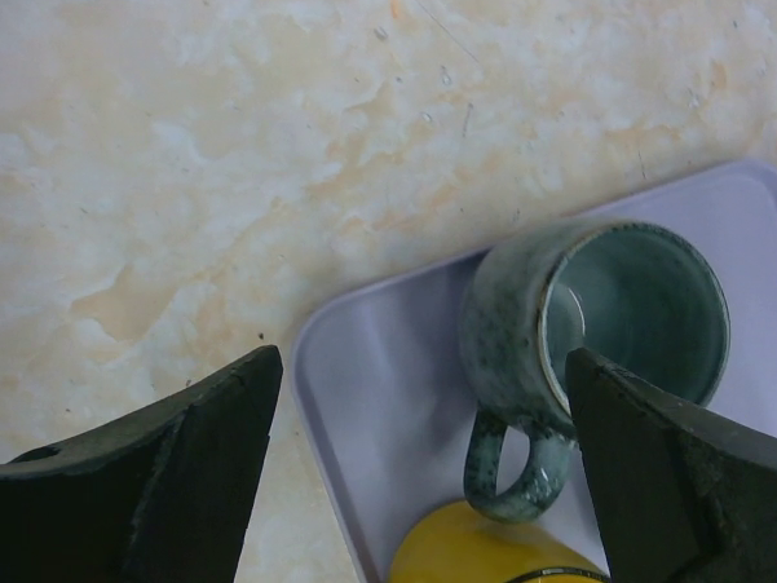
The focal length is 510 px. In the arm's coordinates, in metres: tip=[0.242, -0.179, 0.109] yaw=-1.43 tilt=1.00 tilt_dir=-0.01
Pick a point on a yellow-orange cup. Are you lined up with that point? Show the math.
Yellow-orange cup: pixel (504, 560)
Going straight down, the gripper lands at: (380, 359)
Offset right in the image ≈ 0.036 m
Offset up in the image ≈ -0.070 m
Image right, in the arm's axes = (cos(yaw), sin(yaw)) = (cos(-1.43), sin(-1.43)) = (0.140, -0.990)
Image up, in the arm's axes = (-sin(yaw), cos(yaw)) = (0.990, 0.140)
Move = offset right × image right + offset up × image up = 0.036 × (0.140, -0.990) + (-0.070) × (0.990, 0.140) = (-0.064, -0.045) m
New position = tip + move = (0.242, -0.179) + (-0.064, -0.045) = (0.178, -0.224) m
Length of the move = √((-0.064)² + (-0.045)²) = 0.078 m
Lined up (within 0.02 m)? 0.078 ≥ 0.02, so no
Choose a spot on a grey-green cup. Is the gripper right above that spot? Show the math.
Grey-green cup: pixel (596, 322)
Going straight down, the gripper lands at: (380, 359)
Offset right in the image ≈ 0.105 m
Offset up in the image ≈ 0.017 m
Image right, in the arm's axes = (cos(yaw), sin(yaw)) = (cos(-1.43), sin(-1.43)) = (0.140, -0.990)
Image up, in the arm's axes = (-sin(yaw), cos(yaw)) = (0.990, 0.140)
Move = offset right × image right + offset up × image up = 0.105 × (0.140, -0.990) + 0.017 × (0.990, 0.140) = (0.032, -0.102) m
New position = tip + move = (0.242, -0.179) + (0.032, -0.102) = (0.274, -0.281) m
Length of the move = √(0.032² + (-0.102)²) = 0.107 m
Lined up (within 0.02 m)? 0.107 ≥ 0.02, so no
